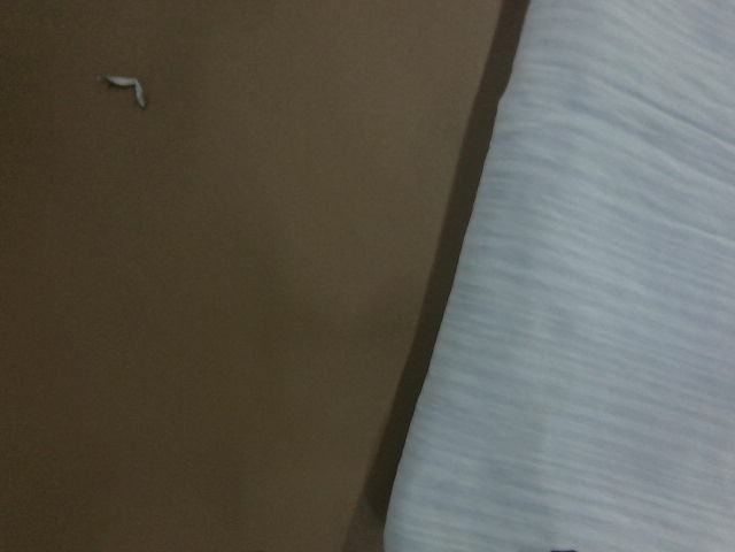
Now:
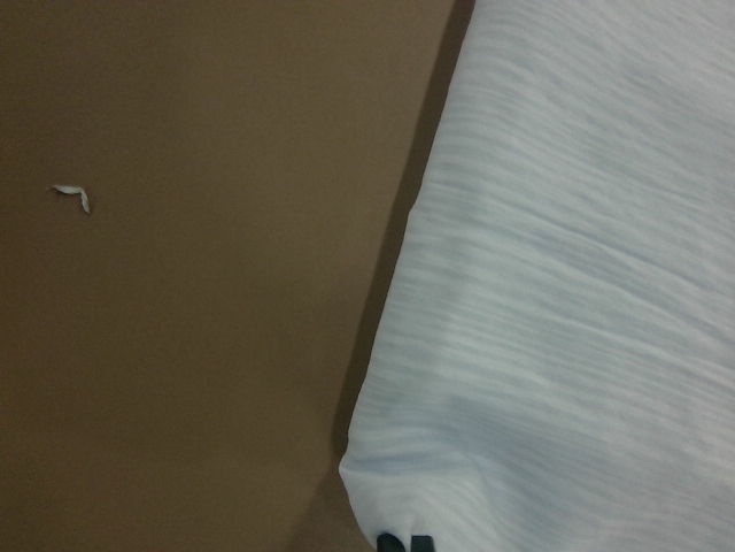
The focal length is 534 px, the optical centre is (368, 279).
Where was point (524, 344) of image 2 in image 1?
[630, 248]
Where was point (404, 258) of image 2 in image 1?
[497, 150]
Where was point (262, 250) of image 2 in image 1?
[336, 145]
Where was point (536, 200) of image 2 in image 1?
[644, 85]
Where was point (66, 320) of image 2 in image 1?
[123, 223]
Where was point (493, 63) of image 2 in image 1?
out of view
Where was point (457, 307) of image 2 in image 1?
[557, 205]
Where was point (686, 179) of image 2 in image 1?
out of view
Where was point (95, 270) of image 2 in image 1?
[154, 168]
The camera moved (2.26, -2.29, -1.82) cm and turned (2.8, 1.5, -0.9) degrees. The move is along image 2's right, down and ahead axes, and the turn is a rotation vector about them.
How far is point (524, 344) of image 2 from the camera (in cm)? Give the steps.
Same point in image 1: (630, 248)
Lens distortion: small
Corrected for the turn = (630, 248) rotated by (-2.8, -1.5, 0.9) degrees = (613, 278)
Disparity in x = 613 − 524 = 89 px
Pixels from centre = 613 − 368 = 245 px
Depth = (focal length × move right − pixels from centre × move ahead) / disparity = (534 × 2.26 − 245 × (-1.82)) / 89 = (1206.84 − (-445.9)) / 89 = 1652.74 / 89 = 18.6 cm
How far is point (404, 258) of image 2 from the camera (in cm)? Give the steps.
Same point in image 1: (497, 150)
Lens distortion: small
Corrected for the turn = (497, 150) rotated by (-2.8, -1.5, 0.9) degrees = (483, 180)
Disparity in x = 483 − 404 = 79 px
Pixels from centre = 483 − 368 = 115 px
Depth = (focal length × move right − pixels from centre × move ahead) / disparity = (534 × 2.26 − 115 × (-1.82)) / 79 = (1206.84 − (-209.3)) / 79 = 1416.14 / 79 = 17.9 cm
